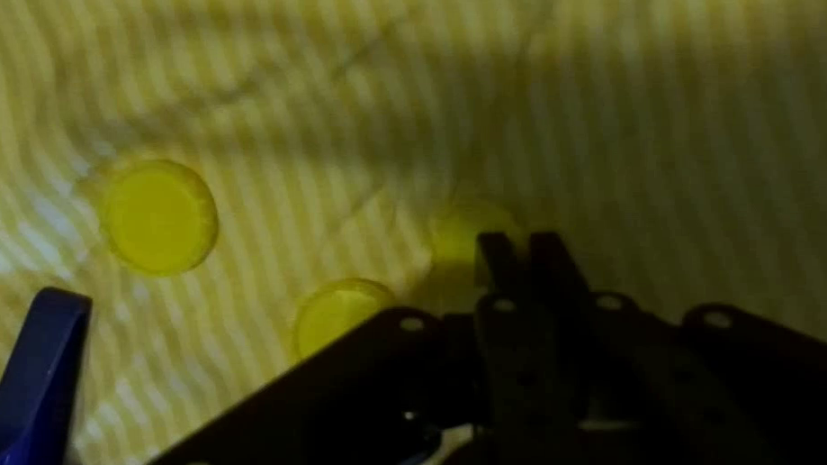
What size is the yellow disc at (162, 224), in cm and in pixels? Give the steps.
Actual size ≈ 3.2 cm
Endpoints: (137, 163), (182, 271)
Size in the image = √((182 − 137)² + (271 − 163)²) = 117 px
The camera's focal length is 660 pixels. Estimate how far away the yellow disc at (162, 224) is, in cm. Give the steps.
Depth = focal length × actual size / size in the image = 660 × 3.2 / 117 = 18.1 cm
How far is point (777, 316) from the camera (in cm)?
15.4
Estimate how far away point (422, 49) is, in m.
0.160
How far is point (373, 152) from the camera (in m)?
0.169
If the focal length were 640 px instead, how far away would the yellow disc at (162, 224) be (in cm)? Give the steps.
Depth = focal length × actual size / size in the image = 640 × 3.2 / 117 = 17.5 cm
